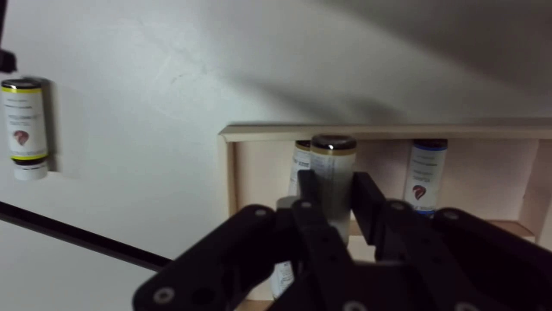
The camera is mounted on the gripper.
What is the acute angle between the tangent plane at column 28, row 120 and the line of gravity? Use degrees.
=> 57
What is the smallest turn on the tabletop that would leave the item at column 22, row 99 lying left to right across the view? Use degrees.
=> 83
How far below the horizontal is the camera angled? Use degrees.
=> 72
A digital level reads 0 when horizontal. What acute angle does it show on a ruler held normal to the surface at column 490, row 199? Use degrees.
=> 89
